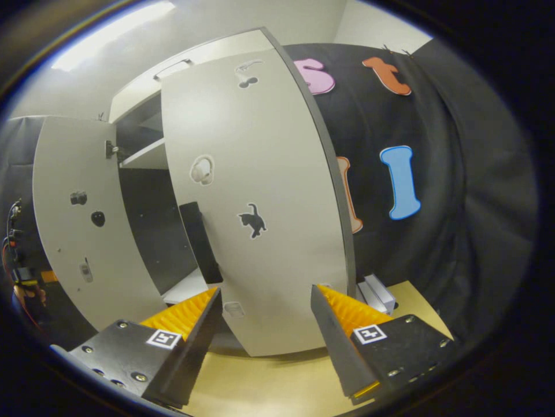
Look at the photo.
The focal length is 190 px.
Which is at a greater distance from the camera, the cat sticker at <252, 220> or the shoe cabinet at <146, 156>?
the shoe cabinet
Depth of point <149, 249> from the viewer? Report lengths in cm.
about 42.7 cm
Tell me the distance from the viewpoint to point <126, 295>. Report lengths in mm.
about 285 mm
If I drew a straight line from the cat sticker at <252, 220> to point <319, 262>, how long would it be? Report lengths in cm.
about 13.8 cm
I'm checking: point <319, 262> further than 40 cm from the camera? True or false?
false
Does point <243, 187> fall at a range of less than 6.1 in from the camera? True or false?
false
